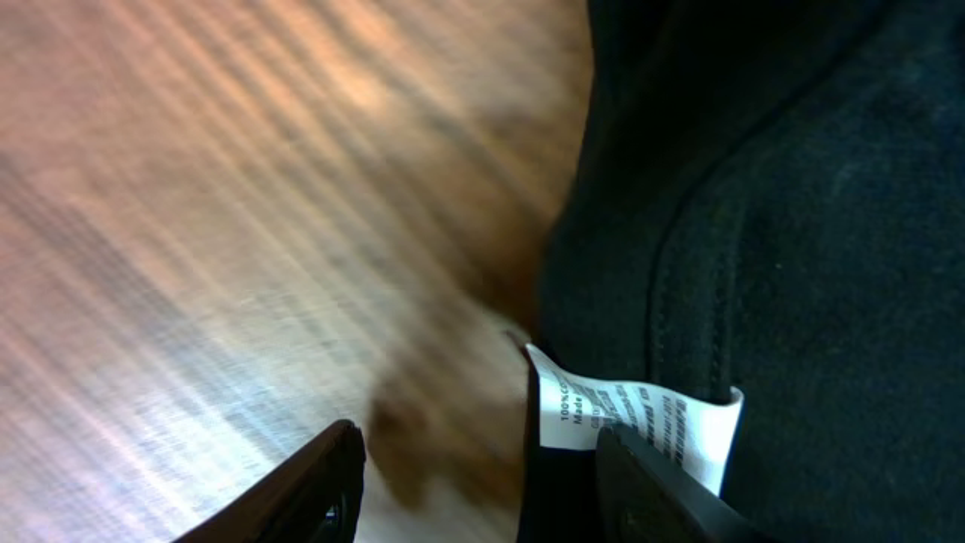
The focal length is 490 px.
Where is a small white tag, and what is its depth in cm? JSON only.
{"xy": [685, 424], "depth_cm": 9.8}
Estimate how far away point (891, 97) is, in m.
0.106
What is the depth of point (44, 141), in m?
0.099
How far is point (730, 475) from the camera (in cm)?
10.9
